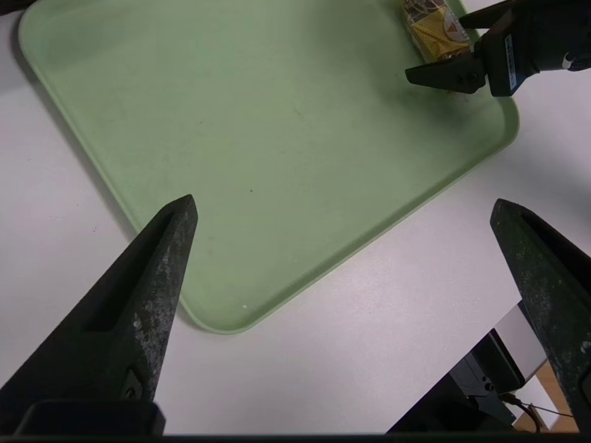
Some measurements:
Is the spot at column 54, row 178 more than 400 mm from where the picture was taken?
no
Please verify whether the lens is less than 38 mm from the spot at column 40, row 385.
no
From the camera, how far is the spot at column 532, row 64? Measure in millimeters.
Roughly 307 mm.
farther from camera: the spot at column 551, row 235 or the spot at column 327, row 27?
That would be the spot at column 327, row 27.
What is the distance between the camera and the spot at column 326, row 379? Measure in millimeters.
Somewhere near 315 mm.
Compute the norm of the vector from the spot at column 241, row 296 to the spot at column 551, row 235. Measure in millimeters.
Roughly 237 mm.
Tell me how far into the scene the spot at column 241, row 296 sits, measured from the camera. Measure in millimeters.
The spot at column 241, row 296 sits about 303 mm away.
